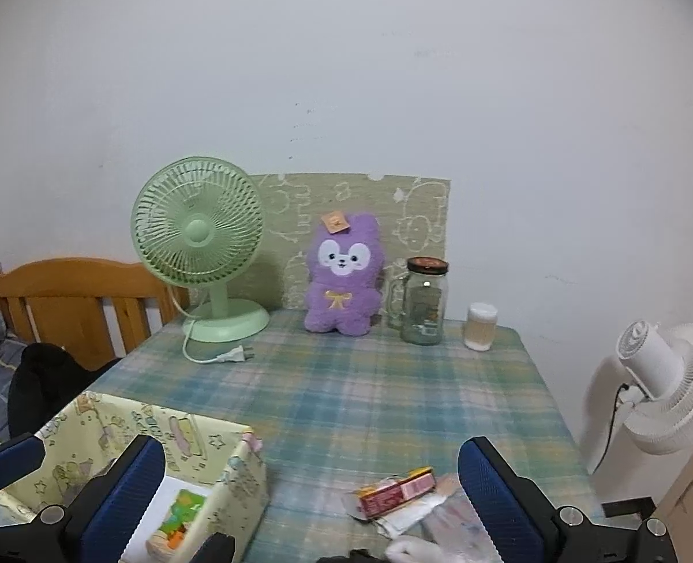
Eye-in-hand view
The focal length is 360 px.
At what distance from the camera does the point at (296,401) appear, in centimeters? I'd estimate 44.7 centimeters.
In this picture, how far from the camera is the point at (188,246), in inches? 19.9 inches.
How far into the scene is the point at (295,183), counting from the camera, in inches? It's roughly 26.7 inches from the lens.
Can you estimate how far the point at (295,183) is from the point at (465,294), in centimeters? Somewhere around 40.2 centimeters.
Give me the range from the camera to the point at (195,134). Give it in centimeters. About 66.4 centimeters from the camera.
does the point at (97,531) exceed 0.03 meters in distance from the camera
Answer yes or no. Yes
